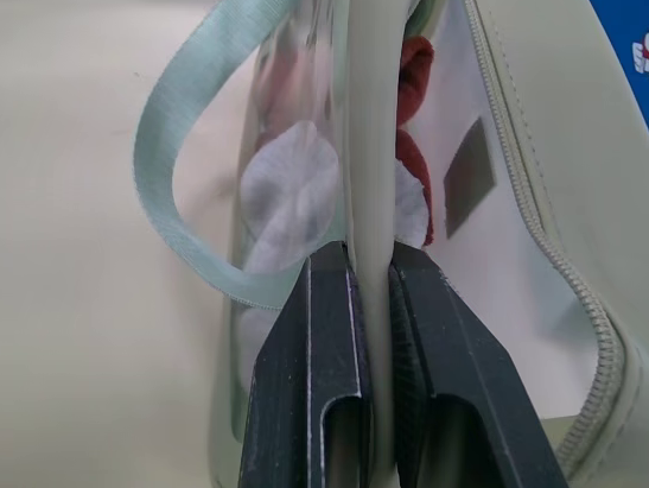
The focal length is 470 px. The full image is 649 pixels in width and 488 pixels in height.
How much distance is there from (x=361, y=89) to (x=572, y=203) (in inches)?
1.94

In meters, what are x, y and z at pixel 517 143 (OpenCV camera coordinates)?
(0.041, -0.021, 0.099)

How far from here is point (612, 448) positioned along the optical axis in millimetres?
68

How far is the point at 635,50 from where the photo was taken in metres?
0.433

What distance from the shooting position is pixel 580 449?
69 mm

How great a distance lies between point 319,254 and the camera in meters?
0.081

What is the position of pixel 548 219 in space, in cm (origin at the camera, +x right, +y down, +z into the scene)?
(4.4, -0.5, 9.2)

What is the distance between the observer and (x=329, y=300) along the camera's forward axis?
0.069 meters

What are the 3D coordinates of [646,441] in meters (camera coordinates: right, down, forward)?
(0.046, 0.028, 0.069)

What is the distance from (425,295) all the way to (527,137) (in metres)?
0.050

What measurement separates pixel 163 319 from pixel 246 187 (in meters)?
0.062

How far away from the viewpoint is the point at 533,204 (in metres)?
0.093

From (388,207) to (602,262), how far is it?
4.6 centimetres

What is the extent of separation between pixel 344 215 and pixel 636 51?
0.483m

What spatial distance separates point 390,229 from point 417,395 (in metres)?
0.029

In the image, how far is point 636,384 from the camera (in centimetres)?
7.0

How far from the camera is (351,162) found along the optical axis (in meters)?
0.082

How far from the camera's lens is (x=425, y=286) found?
0.072 metres
